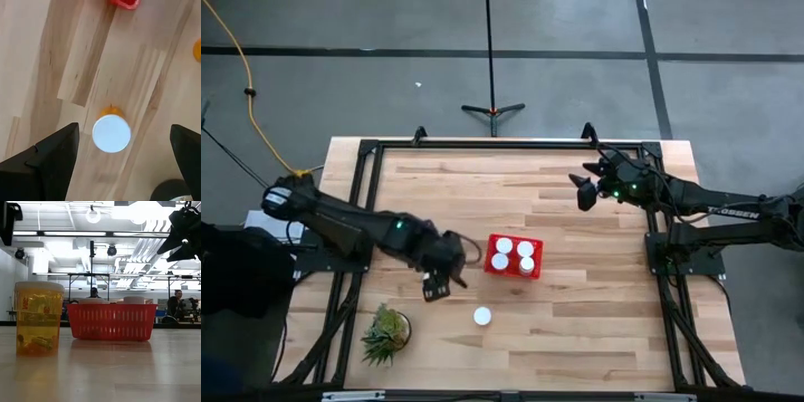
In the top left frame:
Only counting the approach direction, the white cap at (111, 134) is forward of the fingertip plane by 90 mm.
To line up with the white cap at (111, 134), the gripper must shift left.
